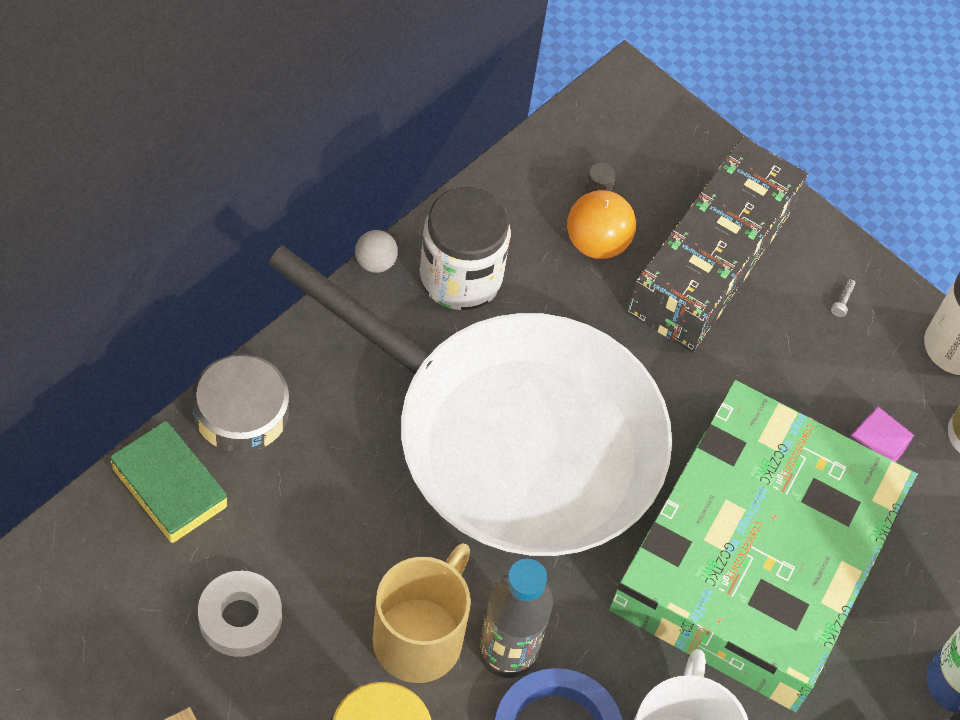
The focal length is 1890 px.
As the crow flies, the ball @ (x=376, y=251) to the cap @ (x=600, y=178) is 0.24 metres.
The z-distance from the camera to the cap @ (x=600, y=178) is 1.82 metres.
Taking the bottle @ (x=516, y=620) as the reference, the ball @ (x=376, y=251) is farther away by 0.26 metres.
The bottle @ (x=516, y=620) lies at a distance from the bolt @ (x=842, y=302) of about 0.51 metres.
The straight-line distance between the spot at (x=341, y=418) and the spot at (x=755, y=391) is 0.37 metres.
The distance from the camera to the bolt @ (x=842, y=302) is 1.79 metres.
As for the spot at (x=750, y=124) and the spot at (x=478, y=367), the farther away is the spot at (x=750, y=124).
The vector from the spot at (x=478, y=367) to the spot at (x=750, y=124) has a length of 1.20 metres.
